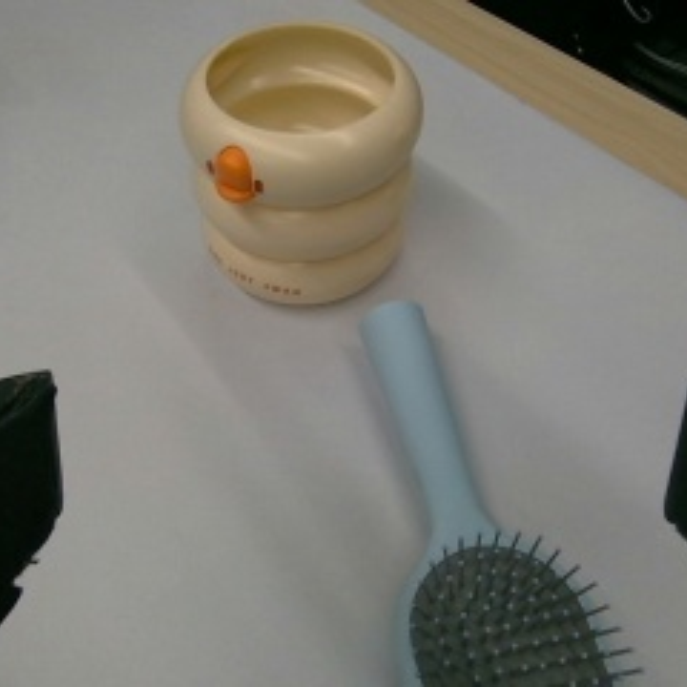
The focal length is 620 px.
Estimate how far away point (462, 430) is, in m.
0.27
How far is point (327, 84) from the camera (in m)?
0.29
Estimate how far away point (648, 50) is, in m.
1.52
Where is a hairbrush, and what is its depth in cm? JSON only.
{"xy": [499, 622], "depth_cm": 20.7}
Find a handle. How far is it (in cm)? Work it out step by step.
Position in the image: (396, 336)
Endpoints: (385, 304), (460, 529)
Size in pixels = sqrt((460 - 385)^2 + (529 - 304)^2) = 237 px
Real size: about 10.0 cm
Depth = focal length * real size / size in pixels = 620 * 10.0 / 237 = 26.2 cm
